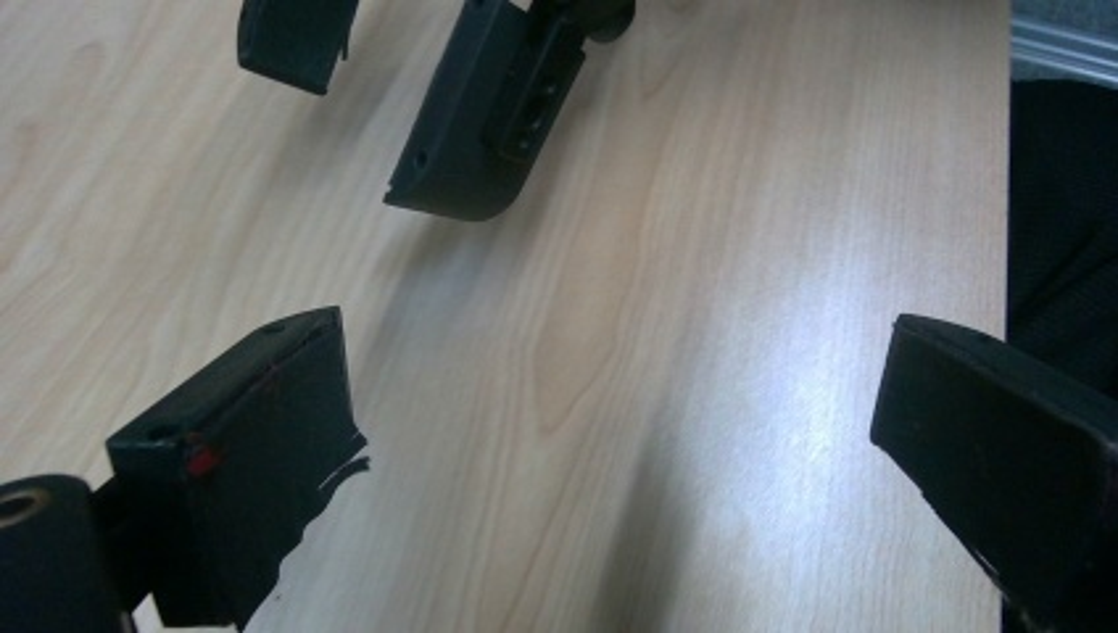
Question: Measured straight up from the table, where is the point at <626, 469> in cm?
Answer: Approx. 0.0 centimetres

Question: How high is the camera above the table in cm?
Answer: Approx. 16.6 centimetres

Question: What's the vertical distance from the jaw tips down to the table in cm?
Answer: Approx. 5.9 centimetres

